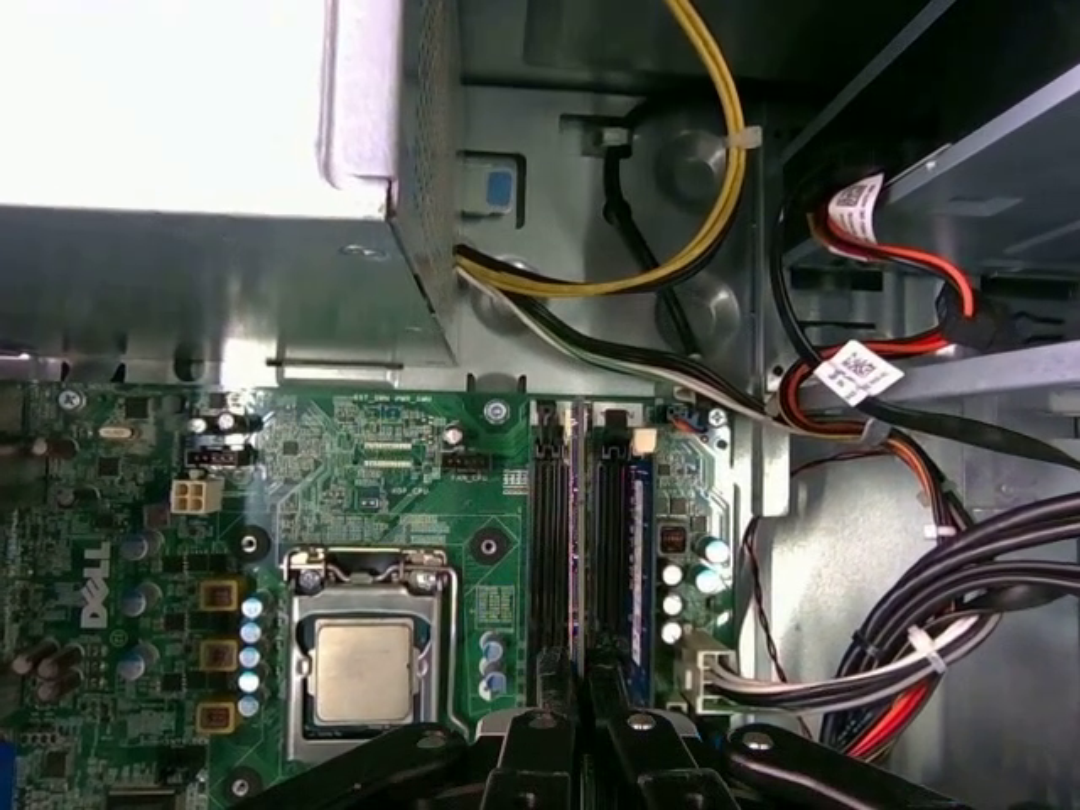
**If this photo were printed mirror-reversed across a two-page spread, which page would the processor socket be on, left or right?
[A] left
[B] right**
[B] right

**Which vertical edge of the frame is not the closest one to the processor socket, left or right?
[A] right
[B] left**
[A] right

